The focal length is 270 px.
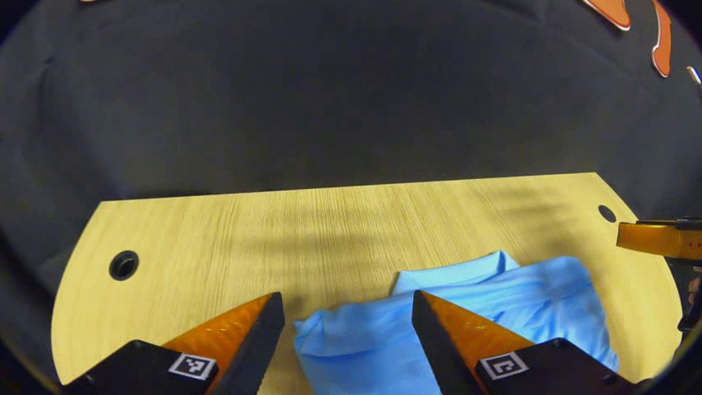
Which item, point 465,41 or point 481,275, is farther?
point 481,275

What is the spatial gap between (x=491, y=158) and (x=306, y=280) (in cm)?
33.2

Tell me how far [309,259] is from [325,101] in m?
0.203

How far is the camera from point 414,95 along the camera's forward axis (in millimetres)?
264

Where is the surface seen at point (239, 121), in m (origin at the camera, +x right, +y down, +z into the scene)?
(-0.126, -0.098, 0.266)

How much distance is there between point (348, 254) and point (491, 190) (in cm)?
27.2

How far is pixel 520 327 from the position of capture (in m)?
0.215

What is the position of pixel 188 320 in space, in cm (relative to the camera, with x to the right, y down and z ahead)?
(-17.6, 15.3, 21.6)

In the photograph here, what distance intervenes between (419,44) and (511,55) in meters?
0.120

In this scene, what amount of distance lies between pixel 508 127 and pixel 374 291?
12.07 inches

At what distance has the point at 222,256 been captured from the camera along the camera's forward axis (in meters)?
0.290

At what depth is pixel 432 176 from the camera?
388mm

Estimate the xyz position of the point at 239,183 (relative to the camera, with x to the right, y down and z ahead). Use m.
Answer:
(-0.159, -0.022, 0.349)

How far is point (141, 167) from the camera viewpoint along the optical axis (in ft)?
0.963

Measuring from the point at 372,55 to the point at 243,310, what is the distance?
0.259 metres

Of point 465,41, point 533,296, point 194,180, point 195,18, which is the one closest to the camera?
point 195,18

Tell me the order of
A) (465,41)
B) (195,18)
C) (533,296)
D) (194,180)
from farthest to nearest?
1. (194,180)
2. (533,296)
3. (465,41)
4. (195,18)

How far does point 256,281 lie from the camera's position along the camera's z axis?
0.269 meters

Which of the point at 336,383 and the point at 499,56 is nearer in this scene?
the point at 336,383

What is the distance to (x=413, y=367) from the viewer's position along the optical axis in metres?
0.192

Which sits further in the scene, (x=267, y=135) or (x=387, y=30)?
(x=267, y=135)

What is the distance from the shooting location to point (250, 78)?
226 millimetres

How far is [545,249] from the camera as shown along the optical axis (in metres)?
0.301
